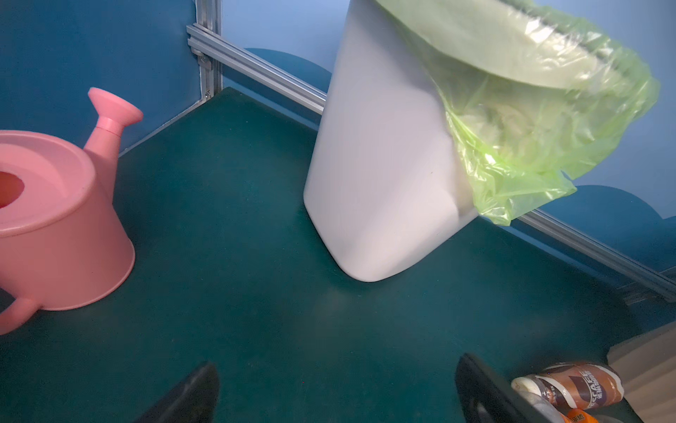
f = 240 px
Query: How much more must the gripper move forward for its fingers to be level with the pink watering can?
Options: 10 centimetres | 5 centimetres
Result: 10 centimetres
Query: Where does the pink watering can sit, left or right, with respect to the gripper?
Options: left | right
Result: left
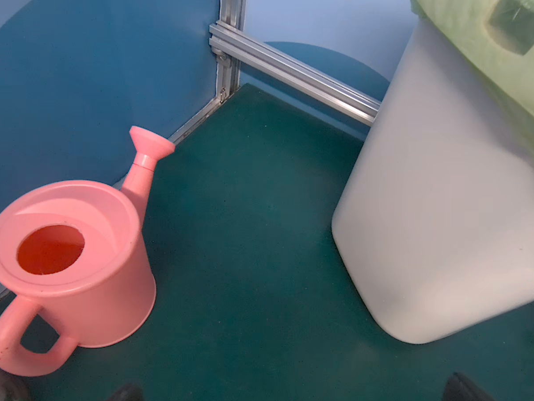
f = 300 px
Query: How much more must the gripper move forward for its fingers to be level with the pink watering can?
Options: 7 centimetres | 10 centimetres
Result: 10 centimetres
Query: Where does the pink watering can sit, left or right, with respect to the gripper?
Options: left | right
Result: left
